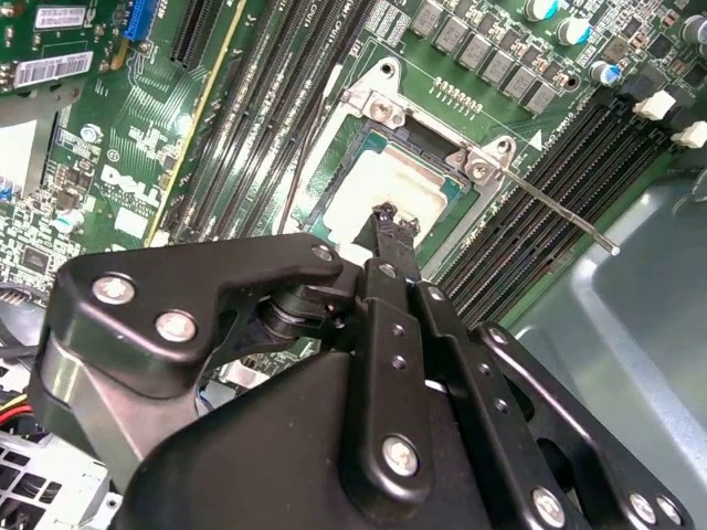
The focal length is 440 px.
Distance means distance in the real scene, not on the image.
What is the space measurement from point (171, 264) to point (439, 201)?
12.4 cm

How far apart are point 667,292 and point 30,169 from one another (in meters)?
0.26

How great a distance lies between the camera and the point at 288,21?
6.16 inches

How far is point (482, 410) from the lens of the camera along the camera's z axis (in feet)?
0.27

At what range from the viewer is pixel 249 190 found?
18.8 centimetres

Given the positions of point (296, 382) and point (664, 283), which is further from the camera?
point (664, 283)

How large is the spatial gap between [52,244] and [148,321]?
181 millimetres

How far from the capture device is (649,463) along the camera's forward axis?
0.13 meters

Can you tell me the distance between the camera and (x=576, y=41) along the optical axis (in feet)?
0.49

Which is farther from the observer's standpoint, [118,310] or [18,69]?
[18,69]

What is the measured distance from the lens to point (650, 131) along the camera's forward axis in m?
0.16

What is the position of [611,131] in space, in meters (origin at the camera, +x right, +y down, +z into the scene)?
(0.100, -0.050, 0.167)

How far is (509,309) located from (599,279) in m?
0.04

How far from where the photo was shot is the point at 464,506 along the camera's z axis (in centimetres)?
6.9

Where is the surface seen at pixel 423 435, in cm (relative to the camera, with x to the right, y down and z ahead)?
(1.1, 2.8, 7.0)

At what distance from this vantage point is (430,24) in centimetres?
15.1

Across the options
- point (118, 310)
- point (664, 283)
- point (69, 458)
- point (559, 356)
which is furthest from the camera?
point (69, 458)

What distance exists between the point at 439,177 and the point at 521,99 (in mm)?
42

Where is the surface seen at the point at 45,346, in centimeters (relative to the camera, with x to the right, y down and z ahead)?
(-5.0, 1.4, 7.1)

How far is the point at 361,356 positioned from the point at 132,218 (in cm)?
15.9

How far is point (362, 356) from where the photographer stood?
0.08m

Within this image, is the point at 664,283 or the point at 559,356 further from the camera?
the point at 559,356

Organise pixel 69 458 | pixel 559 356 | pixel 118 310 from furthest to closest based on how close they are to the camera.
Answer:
pixel 69 458, pixel 559 356, pixel 118 310
